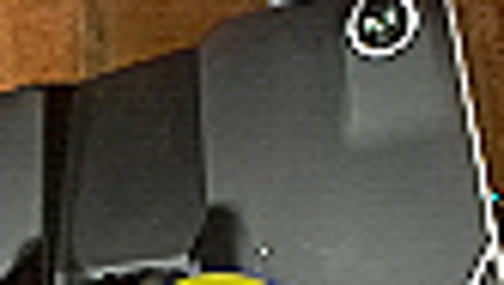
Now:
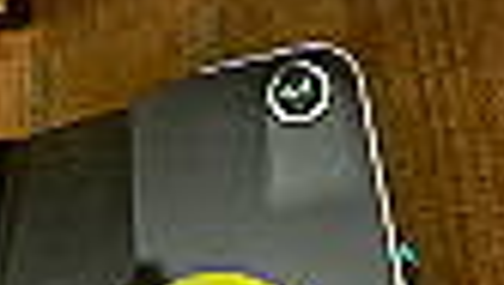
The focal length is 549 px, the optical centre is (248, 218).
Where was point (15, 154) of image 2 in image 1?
[76, 99]
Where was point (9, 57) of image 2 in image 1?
out of view
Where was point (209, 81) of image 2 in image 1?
[282, 15]
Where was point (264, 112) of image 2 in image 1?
[342, 45]
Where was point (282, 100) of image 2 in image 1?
[363, 32]
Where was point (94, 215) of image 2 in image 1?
[161, 158]
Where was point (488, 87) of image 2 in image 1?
out of view
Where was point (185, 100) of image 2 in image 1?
[256, 35]
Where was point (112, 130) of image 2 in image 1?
[176, 70]
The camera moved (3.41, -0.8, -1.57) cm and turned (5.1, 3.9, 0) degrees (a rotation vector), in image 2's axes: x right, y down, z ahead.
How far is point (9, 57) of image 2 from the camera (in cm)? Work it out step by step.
In image 1: out of view, so can't triangulate
Depth by eye ~ 96.5 cm
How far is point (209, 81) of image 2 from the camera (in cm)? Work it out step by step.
In image 1: (282, 15)
Lens distortion: small
Corrected for the turn = (282, 15) rotated by (-5.1, -3.9, 0) degrees = (244, 69)
Parallax in x = 244 - 209 = 35 px
Pixels from centre = 244 - 248 = -4 px
Depth = (focal length * move right - pixels from centre * move ahead) / parallax = (549 * 3.41 - (-4) * (-1.57)) / 35 = (1872.09 - 6.28) / 35 = 1865.81 / 35 = 53.3 cm
